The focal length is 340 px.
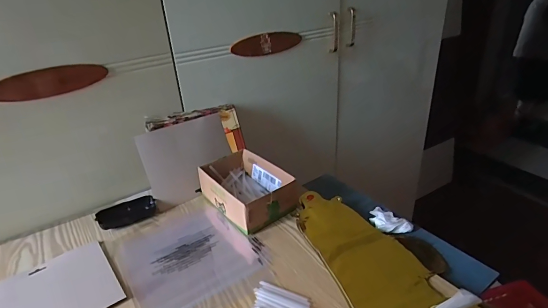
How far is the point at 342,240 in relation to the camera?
61.6cm

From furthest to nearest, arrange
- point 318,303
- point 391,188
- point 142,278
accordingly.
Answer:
point 391,188 > point 142,278 > point 318,303

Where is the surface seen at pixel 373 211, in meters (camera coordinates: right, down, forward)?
(0.206, 0.120, 0.712)

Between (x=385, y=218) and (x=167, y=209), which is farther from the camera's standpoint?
(x=167, y=209)

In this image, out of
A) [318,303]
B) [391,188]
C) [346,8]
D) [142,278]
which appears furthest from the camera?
[391,188]

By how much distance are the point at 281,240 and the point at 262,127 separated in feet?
1.453

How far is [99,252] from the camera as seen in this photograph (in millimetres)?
614

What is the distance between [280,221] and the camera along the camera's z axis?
0.671 metres

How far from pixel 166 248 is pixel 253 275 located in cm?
17.8

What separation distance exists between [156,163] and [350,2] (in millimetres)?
685

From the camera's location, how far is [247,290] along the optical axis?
526 millimetres

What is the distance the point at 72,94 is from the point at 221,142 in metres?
0.317

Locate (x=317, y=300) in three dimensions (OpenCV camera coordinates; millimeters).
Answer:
(64, 216, 506)

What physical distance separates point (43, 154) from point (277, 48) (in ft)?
1.888

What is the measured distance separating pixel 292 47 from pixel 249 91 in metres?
0.166

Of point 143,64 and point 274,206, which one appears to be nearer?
point 274,206

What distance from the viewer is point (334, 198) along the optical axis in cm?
70.0

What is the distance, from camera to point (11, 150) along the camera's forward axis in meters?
0.658

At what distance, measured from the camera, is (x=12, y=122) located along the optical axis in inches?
25.18

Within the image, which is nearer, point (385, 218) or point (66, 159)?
point (385, 218)

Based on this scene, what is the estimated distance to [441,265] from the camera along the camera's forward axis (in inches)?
22.51

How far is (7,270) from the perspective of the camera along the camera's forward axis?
1.958 feet

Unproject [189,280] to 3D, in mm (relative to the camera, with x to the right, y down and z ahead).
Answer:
(-137, 204, 554)
